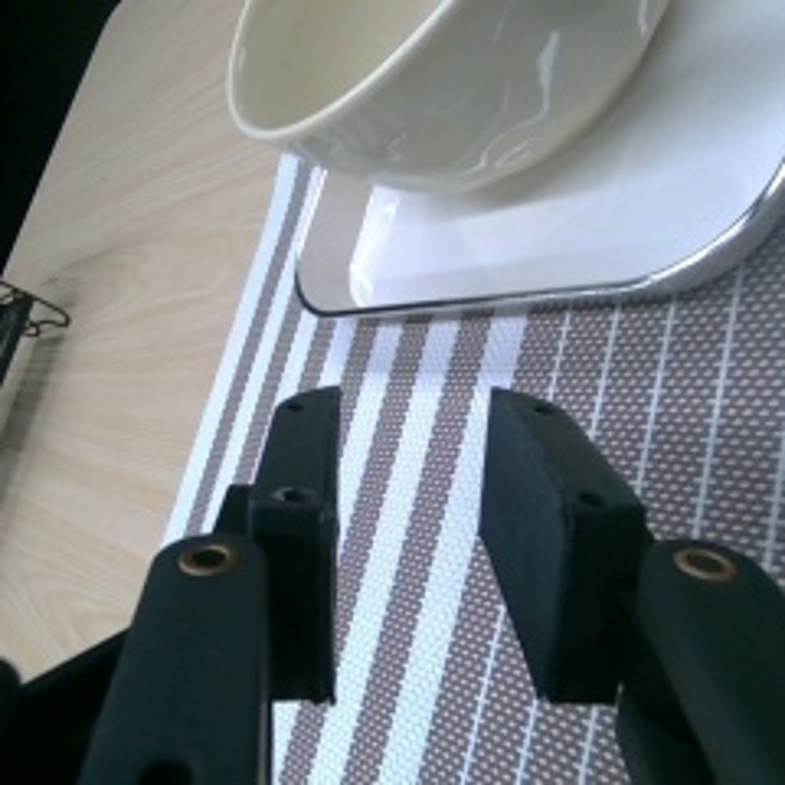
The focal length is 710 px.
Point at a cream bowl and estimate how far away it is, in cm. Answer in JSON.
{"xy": [423, 93], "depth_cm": 14.2}
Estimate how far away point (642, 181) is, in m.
0.166
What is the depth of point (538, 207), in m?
0.187
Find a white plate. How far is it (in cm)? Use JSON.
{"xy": [645, 210], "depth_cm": 16.2}
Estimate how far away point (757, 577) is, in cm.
6.5
